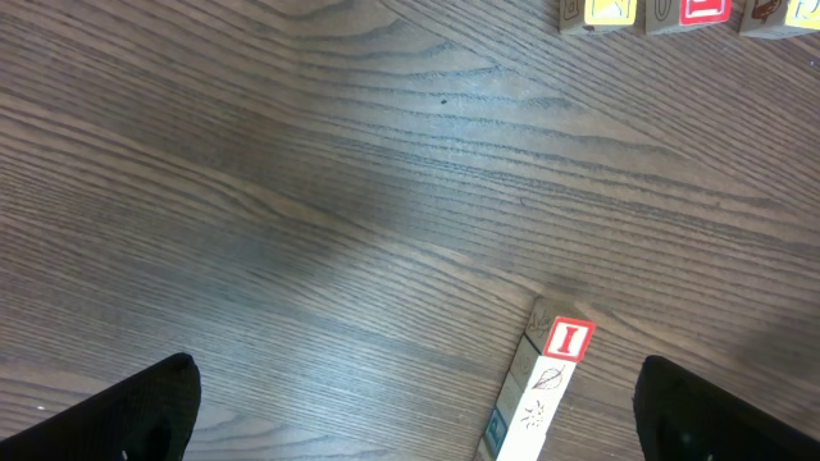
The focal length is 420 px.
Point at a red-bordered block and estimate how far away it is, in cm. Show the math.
Location: (570, 333)
Opposite edges: (562, 359), (576, 318)
Apparent span = √((576 − 562)² + (359 − 318)²) = 43 px
Physical span ≈ 2.9 cm
Distance from the camera = focal length × physical span / apparent span = 420 × 2.9 / 43 = 28.3 cm
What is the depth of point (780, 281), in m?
0.324
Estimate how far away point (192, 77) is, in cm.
23.3
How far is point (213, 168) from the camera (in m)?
0.248
